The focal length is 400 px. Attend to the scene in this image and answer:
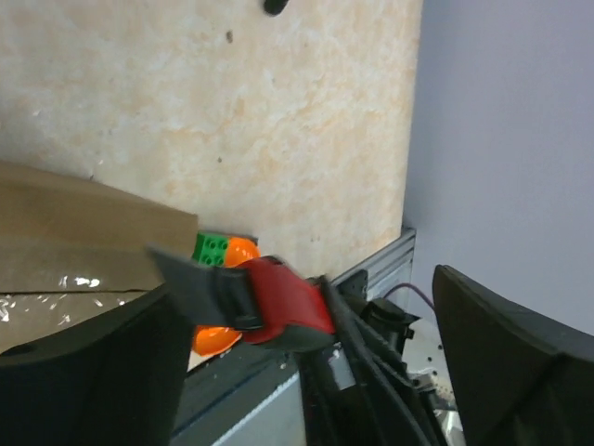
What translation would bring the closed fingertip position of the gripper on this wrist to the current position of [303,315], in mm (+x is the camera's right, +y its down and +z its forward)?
(-6, 16, 7)

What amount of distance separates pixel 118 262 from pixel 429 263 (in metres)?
0.755

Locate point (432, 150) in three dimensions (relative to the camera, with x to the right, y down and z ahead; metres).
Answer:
(0.270, -0.145, 0.784)

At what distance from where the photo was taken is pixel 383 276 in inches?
31.24

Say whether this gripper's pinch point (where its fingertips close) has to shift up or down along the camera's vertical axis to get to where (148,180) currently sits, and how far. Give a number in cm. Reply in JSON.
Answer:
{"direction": "up", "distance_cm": 5.7}

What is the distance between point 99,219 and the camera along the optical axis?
0.210 meters

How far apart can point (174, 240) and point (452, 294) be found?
17.4cm

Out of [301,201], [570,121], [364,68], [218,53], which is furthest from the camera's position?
[570,121]

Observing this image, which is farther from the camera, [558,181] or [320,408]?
[558,181]

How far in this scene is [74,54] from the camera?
29.3 centimetres

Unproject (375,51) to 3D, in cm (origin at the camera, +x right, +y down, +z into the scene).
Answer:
(11.8, -25.6, 59.3)

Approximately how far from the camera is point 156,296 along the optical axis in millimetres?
116

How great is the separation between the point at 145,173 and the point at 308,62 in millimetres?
247

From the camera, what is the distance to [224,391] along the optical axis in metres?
0.499

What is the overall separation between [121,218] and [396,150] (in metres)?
0.589

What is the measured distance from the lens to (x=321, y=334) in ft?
0.588

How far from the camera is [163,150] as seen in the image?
365mm

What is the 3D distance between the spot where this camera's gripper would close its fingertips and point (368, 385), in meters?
0.075

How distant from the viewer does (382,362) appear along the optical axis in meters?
0.220

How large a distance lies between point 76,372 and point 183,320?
0.053 meters

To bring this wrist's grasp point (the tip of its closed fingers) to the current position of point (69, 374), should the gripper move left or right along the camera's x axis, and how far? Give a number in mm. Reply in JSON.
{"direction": "left", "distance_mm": 47}

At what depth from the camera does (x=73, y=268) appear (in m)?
0.202

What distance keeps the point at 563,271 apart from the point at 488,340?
734 millimetres

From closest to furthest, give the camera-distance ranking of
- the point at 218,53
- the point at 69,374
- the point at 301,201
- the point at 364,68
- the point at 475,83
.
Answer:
the point at 69,374
the point at 218,53
the point at 301,201
the point at 364,68
the point at 475,83

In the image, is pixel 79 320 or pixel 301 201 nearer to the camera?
pixel 79 320

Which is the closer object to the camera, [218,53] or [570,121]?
[218,53]

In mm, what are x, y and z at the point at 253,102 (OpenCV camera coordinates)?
(-46, -129, 434)
